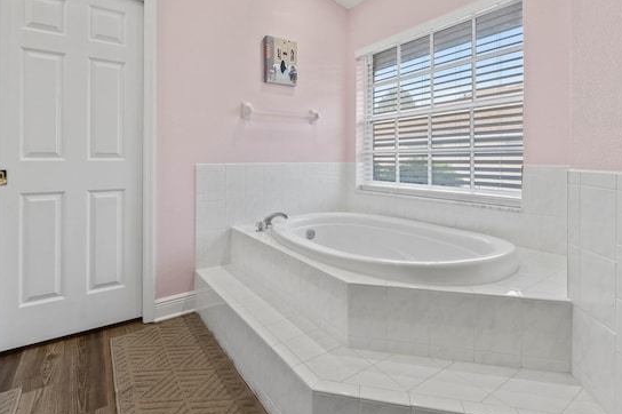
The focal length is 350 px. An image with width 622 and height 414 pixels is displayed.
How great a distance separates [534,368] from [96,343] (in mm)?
2121

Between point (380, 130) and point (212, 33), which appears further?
point (380, 130)

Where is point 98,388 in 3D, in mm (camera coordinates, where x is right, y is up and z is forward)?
(-960, -820, 1544)

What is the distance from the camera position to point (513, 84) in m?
2.09

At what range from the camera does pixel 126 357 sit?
1.78 meters

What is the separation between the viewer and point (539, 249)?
197cm

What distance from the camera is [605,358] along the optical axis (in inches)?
44.0

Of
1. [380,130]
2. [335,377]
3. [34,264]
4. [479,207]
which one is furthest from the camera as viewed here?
[380,130]

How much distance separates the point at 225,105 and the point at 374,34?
140 cm

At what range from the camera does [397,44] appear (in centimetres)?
272

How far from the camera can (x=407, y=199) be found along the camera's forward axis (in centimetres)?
268

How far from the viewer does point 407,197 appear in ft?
8.80

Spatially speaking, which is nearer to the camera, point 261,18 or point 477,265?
point 477,265

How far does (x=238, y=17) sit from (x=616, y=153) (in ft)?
7.72

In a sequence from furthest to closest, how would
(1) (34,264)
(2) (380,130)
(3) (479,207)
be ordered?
(2) (380,130) > (3) (479,207) > (1) (34,264)

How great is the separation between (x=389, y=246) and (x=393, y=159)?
30.9 inches

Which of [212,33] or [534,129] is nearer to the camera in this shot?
[534,129]

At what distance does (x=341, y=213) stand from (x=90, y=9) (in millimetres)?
2143

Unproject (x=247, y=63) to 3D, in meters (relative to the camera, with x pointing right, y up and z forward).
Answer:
(-0.47, 1.06, 2.55)

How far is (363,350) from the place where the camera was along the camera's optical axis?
1.39 meters

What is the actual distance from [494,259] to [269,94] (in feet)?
6.42

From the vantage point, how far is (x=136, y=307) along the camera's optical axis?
2196 millimetres

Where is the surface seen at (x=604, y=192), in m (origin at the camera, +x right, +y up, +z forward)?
(0.93, 0.05, 1.13)
